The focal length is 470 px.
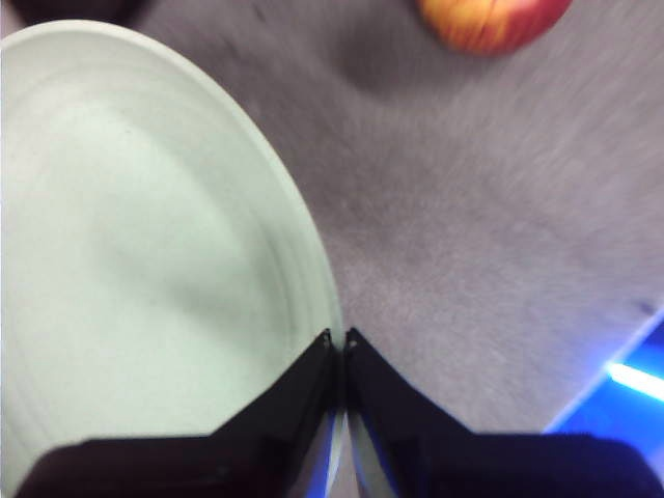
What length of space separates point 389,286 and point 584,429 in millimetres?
112

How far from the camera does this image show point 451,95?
0.25 meters

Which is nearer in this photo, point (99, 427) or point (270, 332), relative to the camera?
point (270, 332)

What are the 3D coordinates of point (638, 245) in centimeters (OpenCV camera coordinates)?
(13.9, -0.2, 22.0)

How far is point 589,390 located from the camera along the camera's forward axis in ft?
0.72

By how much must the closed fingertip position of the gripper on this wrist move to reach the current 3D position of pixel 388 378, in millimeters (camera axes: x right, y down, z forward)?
(10, 0, -33)

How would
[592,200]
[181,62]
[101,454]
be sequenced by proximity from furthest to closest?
[592,200] > [181,62] > [101,454]

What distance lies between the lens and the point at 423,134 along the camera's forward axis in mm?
248

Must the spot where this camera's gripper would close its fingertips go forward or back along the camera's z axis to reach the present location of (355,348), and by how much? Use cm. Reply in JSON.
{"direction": "back", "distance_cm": 1.7}

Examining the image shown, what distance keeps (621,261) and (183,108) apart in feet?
0.66

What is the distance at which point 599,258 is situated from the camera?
0.22 meters

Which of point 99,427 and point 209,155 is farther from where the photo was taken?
point 99,427

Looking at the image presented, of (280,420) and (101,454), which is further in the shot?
(280,420)

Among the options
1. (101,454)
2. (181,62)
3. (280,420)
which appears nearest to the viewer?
(101,454)

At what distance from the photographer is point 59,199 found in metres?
0.18

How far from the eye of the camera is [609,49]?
23.0cm

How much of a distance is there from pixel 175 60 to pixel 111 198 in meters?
0.06

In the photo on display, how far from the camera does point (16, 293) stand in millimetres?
193

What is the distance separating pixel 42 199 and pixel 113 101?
2.09 inches

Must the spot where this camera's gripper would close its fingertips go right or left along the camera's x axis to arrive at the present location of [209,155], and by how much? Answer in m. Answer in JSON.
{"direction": "left", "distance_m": 0.043}

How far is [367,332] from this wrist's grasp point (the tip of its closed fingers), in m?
0.12

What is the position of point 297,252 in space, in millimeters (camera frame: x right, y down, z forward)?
(-14, 1, 155)

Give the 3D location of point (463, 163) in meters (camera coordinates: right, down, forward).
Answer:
(0.063, -0.044, 0.242)

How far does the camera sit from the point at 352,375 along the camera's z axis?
0.340ft

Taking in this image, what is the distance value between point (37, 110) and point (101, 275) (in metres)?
0.06

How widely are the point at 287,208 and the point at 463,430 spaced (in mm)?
93

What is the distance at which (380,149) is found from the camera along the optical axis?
0.824ft
